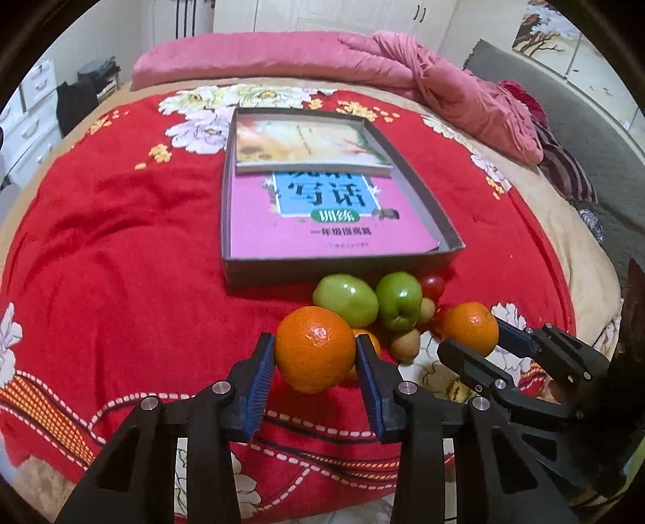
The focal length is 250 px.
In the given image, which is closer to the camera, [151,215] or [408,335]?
[408,335]

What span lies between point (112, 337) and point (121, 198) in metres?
0.165

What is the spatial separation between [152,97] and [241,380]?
60.1cm

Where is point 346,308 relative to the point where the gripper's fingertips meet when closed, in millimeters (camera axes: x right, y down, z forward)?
(21, -12, 45)

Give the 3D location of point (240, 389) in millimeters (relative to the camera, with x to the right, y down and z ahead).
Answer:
(-28, 41, 79)

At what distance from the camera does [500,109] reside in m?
0.471

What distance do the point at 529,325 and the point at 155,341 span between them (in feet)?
1.302

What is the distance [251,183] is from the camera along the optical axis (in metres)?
0.253

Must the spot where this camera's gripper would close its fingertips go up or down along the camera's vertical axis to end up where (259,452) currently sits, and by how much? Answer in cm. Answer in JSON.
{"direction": "down", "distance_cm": 8.4}

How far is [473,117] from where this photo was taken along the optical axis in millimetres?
517

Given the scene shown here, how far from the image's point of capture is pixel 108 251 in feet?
0.596

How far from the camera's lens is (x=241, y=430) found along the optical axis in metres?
0.064

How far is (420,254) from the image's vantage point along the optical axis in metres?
0.201

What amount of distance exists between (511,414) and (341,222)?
21.7cm

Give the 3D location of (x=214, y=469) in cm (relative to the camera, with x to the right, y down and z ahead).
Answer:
(-2.6, 4.8, 4.4)

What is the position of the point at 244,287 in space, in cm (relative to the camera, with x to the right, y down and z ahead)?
(-5.7, 0.9, 18.8)

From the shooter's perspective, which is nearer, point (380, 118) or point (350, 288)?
point (350, 288)

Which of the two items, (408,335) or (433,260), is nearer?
(408,335)

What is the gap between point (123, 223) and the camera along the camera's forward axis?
20.4 cm

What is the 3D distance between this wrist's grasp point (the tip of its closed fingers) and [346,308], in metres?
0.051

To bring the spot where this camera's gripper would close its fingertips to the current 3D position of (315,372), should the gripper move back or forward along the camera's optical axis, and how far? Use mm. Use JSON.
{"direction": "back", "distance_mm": 27}

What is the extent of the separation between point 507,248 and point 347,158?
0.267m

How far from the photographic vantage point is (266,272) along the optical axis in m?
0.180

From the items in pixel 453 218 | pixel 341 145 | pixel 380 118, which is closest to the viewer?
pixel 453 218

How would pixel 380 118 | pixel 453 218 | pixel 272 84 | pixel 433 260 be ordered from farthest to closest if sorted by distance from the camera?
pixel 272 84 → pixel 380 118 → pixel 453 218 → pixel 433 260

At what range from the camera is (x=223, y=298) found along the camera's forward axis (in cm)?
17.9

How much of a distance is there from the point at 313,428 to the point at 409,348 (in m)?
0.095
